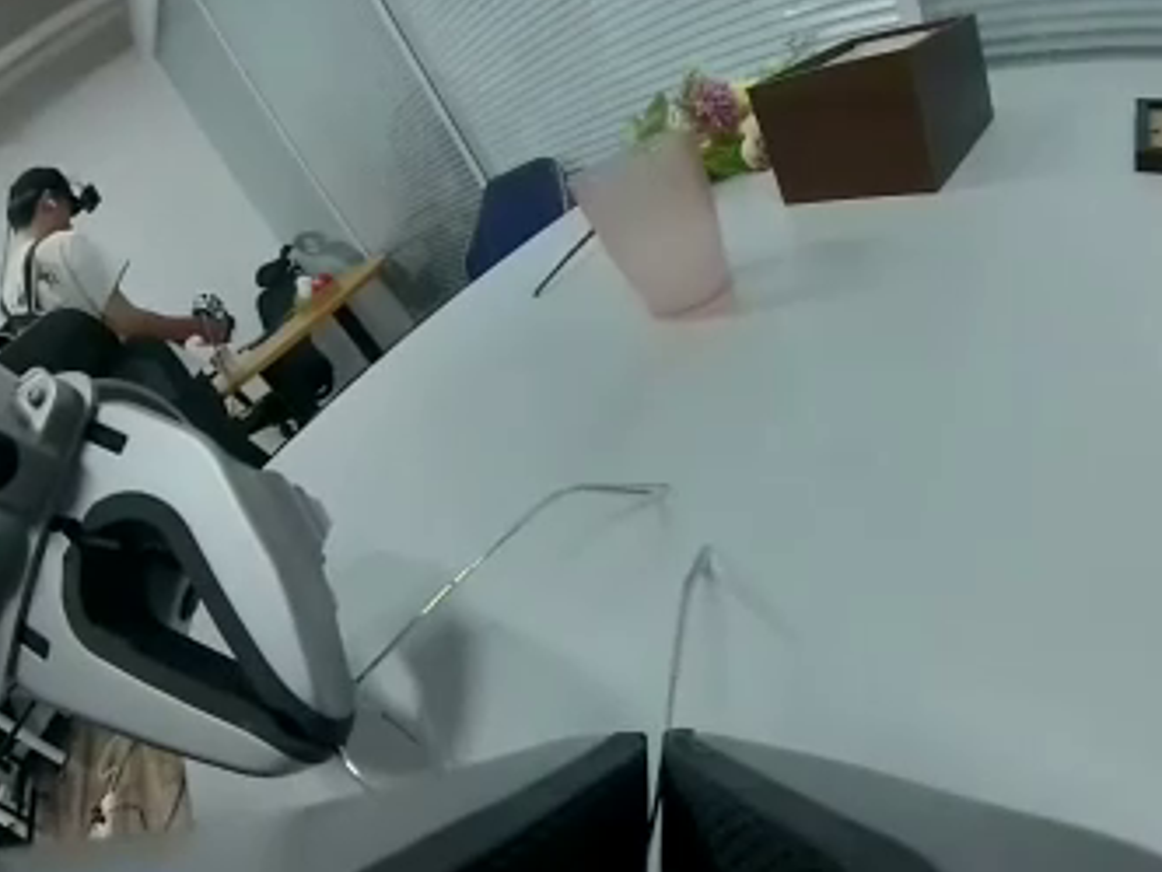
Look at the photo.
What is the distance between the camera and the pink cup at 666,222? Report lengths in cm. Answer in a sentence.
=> The pink cup at 666,222 is at a depth of 28.0 cm.
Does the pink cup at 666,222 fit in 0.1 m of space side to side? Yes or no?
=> yes
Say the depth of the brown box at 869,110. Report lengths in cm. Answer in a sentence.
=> Relative to the camera, the brown box at 869,110 sits at a depth of 29.7 cm.
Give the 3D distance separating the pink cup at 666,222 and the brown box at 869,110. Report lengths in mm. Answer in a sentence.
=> Measured point to point, the pink cup at 666,222 and the brown box at 869,110 are 170 mm apart.
